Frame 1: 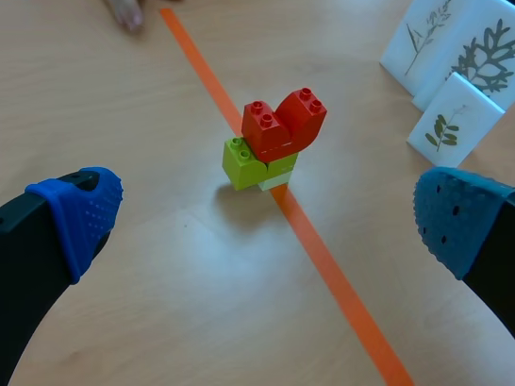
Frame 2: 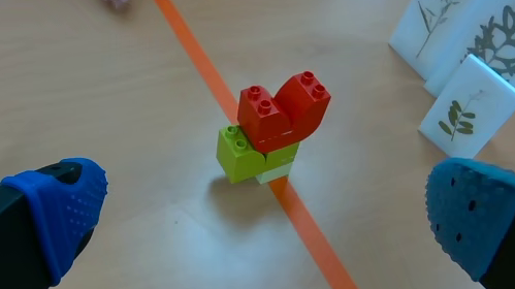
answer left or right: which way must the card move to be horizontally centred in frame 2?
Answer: left
